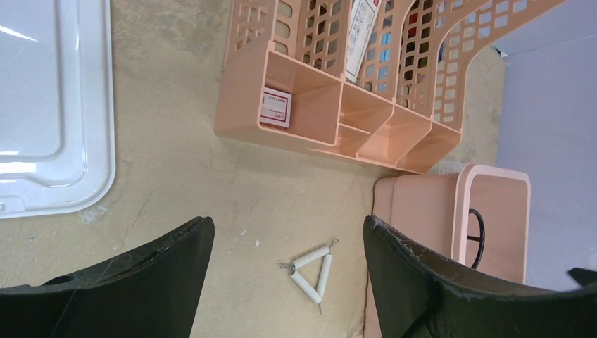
- How far is the white plastic tray near <70, 105> from me, looking through this camera? Reply in plain English.
- Somewhere near 21.9 centimeters.
- How far is the point at <250, 184> from me, looking through this camera? Reply in plain English.
- Somewhere near 32.5 centimeters.
- How far is the point at <143, 70> from me, looking through this camera? Reply in plain English.
- Somewhere near 25.9 centimeters.
- How far is the point at <38, 41> from me, looking through this camera? Reply in plain English.
- Somewhere near 20.8 centimeters.
- How far is the point at <513, 277> from me, looking through this camera? Reply in plain English.
- Somewhere near 44.6 centimeters.
- How far is the point at <30, 208> from me, looking through this camera? Reply in plain English.
- Somewhere near 20.7 centimeters.
- Is the point at <58, 90> less than 10 centimeters out from the lens?
- No
- how far is the white plastic tray near <70, 105> from the point at <30, 208> in real life
Reply in plain English.
- The distance is about 7.7 centimeters.
